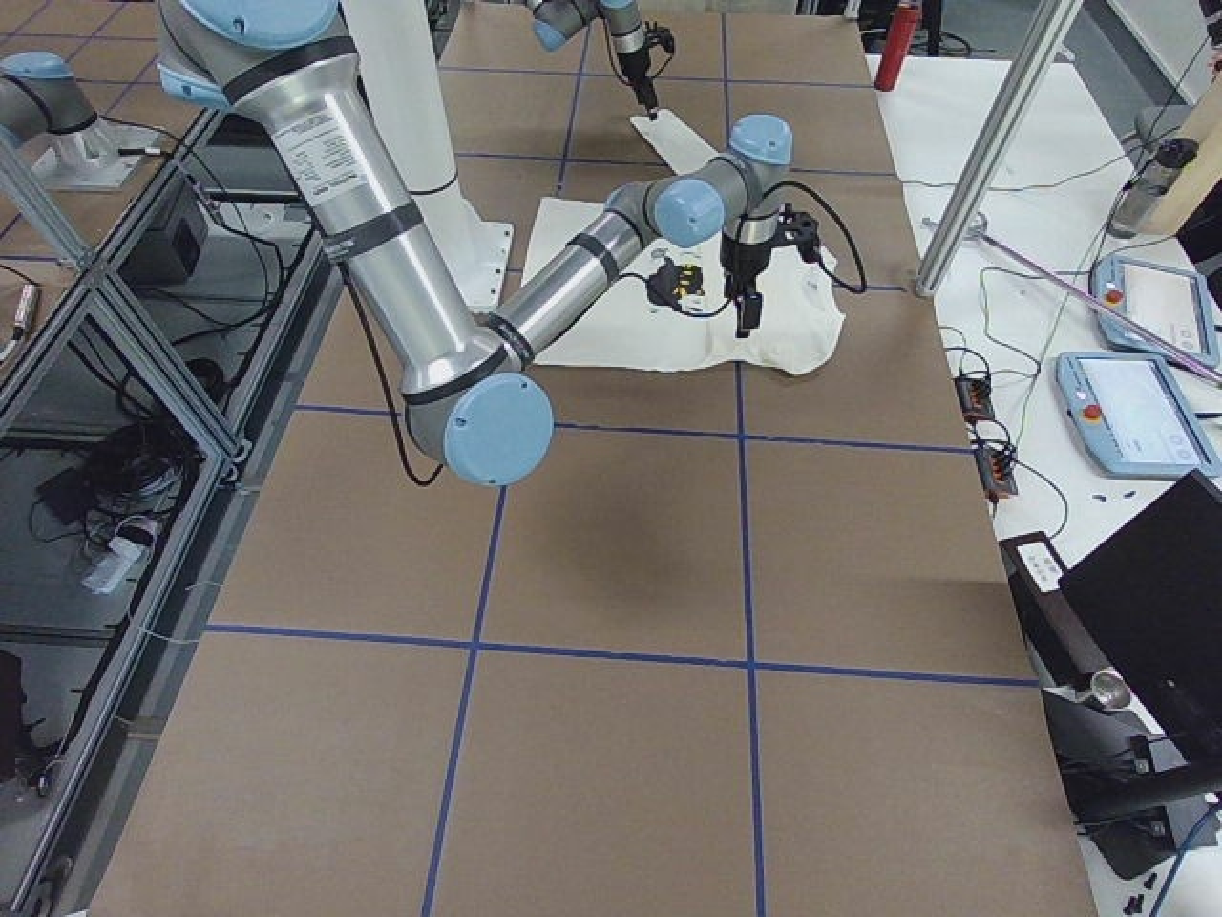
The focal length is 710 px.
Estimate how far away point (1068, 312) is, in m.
1.56
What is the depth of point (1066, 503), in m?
1.25
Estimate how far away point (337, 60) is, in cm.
56.7
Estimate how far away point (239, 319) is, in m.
2.39
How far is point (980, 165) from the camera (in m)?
1.19
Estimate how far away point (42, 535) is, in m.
1.93
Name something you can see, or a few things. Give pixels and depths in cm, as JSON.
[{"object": "black monitor", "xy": [1142, 614], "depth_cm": 88.1}, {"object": "grey aluminium frame post", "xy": [988, 165], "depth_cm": 118.6}, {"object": "red cylinder bottle", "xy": [904, 29], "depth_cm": 196.1}, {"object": "black box under rack", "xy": [167, 253], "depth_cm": 241.1}, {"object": "reacher grabber stick", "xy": [980, 230], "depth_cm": 169.3}]
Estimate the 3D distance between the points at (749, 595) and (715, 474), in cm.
22.1
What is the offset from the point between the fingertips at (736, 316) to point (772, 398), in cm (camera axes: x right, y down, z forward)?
9.4, 12.0, 15.7
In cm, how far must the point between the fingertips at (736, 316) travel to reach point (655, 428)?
24.3
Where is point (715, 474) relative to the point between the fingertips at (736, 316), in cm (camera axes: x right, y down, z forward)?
-2.4, 25.6, 6.5
